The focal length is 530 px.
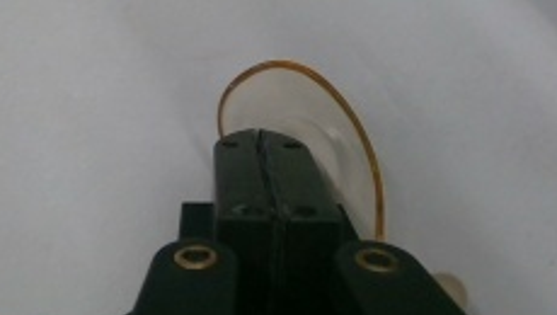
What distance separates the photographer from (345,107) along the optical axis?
0.390 feet

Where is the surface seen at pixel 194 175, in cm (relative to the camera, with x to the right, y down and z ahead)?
(-1.8, 0.4, 11.3)

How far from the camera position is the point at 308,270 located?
0.247 ft

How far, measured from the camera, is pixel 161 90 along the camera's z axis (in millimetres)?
118

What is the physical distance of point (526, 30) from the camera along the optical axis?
0.446 ft

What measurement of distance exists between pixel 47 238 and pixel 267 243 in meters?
0.055

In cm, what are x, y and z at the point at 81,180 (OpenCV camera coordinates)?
(-4.2, 0.5, 10.9)

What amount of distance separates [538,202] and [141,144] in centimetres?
8.6

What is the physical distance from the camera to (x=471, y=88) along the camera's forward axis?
5.06 inches

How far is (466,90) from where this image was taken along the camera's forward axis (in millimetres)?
128

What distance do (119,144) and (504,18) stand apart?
0.098m

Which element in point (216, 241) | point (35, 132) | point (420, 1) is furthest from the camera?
point (420, 1)

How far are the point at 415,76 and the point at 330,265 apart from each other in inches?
2.64

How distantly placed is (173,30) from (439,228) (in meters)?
0.074

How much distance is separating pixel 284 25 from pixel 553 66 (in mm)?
64

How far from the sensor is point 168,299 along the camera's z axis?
0.060 meters

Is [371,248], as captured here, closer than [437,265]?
Yes

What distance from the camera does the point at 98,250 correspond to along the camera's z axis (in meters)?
0.105

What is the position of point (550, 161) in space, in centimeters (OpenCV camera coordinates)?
(5.9, 0.1, 12.5)

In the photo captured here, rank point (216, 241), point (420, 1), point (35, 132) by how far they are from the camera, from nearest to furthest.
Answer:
point (216, 241), point (35, 132), point (420, 1)

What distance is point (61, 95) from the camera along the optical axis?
114mm

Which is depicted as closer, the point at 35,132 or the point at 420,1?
the point at 35,132

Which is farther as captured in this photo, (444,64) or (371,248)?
(444,64)
